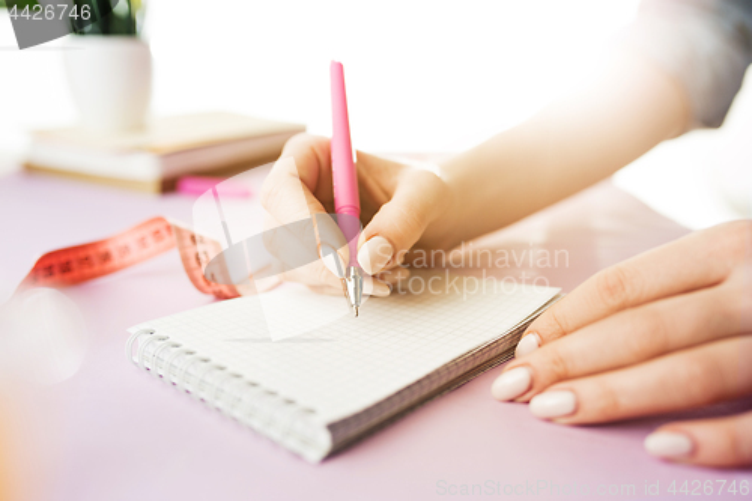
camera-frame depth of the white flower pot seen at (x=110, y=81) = 0.594 metres
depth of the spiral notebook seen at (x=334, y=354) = 0.285 metres
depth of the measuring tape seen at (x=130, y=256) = 0.422 metres
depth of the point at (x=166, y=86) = 0.867 metres
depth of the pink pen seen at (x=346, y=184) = 0.348 metres
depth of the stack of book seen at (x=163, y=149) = 0.561 metres
